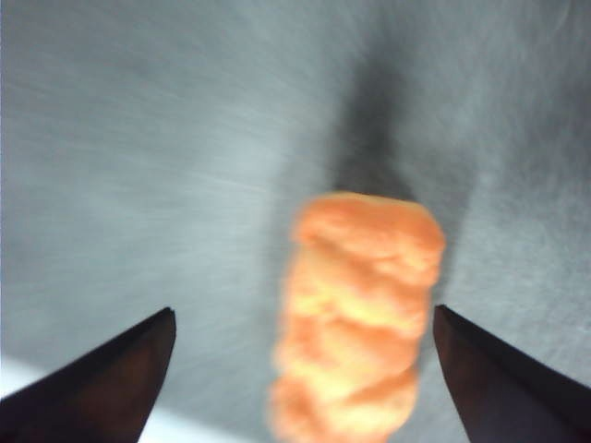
Checking the spot at pixel (x=184, y=249) against the spot at pixel (x=412, y=130), the farther from the camera turns out to be the spot at pixel (x=184, y=249).
The spot at pixel (x=195, y=41) and the spot at pixel (x=290, y=123) sit about 0.06 m from each other.
The camera depth at the spot at pixel (x=234, y=99) is 0.19 m.
